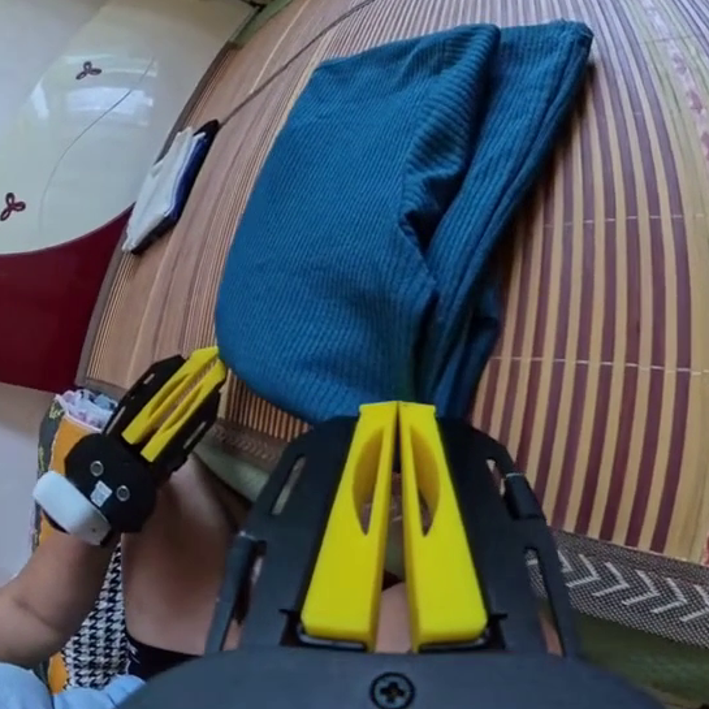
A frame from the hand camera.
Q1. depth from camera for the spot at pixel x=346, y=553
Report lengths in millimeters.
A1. 67 mm

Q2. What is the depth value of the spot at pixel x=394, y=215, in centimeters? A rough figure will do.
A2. 22 cm

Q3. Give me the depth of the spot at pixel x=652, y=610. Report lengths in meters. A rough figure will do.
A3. 0.09 m

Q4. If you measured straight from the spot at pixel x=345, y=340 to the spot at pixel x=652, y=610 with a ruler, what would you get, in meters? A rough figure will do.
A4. 0.22 m

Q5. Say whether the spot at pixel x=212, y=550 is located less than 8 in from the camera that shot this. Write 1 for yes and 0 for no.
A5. 0

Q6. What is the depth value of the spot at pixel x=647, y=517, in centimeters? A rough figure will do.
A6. 11 cm

